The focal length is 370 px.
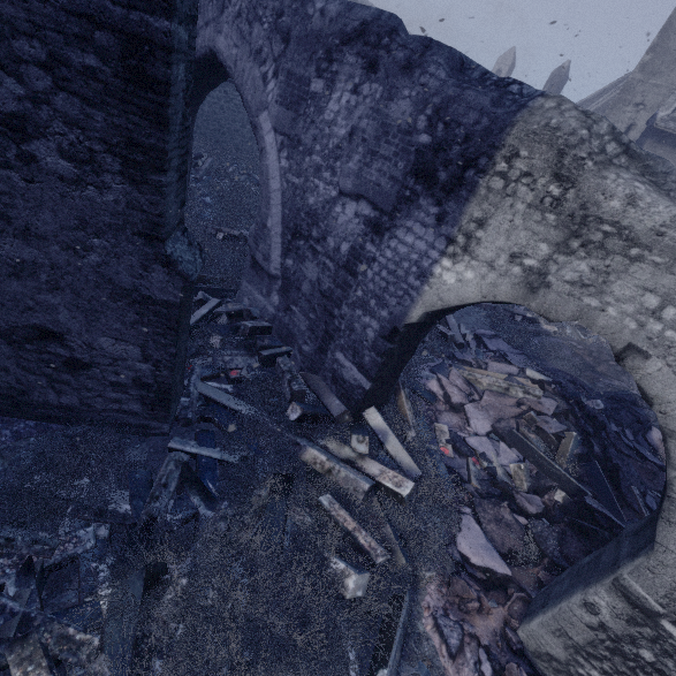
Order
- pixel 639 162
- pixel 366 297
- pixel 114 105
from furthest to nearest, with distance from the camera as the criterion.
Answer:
pixel 366 297
pixel 639 162
pixel 114 105

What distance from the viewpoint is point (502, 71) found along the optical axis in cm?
3893

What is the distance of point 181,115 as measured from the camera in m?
2.78

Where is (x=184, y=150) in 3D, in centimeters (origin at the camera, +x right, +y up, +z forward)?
(-126, 154, 306)

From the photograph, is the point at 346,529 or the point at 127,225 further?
the point at 346,529

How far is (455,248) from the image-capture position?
3744mm

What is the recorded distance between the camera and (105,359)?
3.55m

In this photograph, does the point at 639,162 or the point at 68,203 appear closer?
the point at 68,203

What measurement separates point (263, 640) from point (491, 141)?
4.67 m

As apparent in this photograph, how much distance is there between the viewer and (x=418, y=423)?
5.81 metres

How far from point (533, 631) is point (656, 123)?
1981 centimetres

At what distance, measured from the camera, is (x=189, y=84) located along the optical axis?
2829 mm

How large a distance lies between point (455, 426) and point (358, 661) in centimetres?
400

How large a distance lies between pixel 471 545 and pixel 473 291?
3.12 metres

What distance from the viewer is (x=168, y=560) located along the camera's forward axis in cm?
309

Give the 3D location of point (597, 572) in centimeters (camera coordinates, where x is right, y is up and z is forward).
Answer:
(237, -215, 335)

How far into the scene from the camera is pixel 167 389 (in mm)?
3866

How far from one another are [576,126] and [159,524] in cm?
482

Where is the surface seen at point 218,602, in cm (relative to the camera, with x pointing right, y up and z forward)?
(-98, -216, 290)

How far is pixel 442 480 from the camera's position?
15.7 ft

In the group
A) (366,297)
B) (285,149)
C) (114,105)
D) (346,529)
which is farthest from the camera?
(285,149)

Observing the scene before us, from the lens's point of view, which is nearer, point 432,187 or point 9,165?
point 9,165

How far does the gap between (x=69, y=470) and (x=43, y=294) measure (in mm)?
1687
